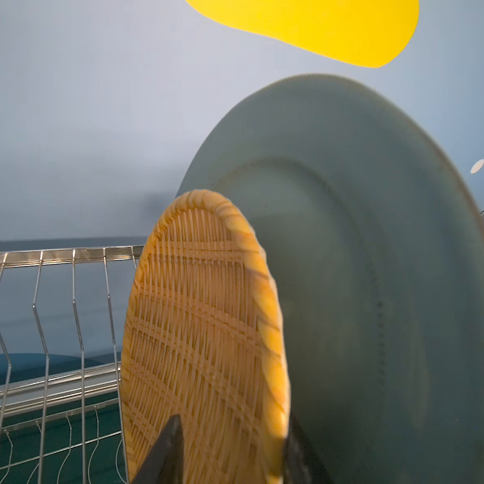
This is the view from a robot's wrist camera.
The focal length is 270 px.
Input: Give the up/down error between the gripper's forward axis and the pale green plate at column 370, row 293, measured in the wrist camera view.
Output: For the arm to point straight at the pale green plate at column 370, row 293, its up/down shift in the gripper's own frame is 4.2 centimeters up.
Input: Does reaching the pale green plate at column 370, row 293 mean moving the hand left or right?
Output: The side of the gripper that the pale green plate at column 370, row 293 is on is the right.
Input: distance camera the pale green plate at column 370, row 293
Output: Relative to the camera, the pale green plate at column 370, row 293 sits at a depth of 8.6 centimeters.
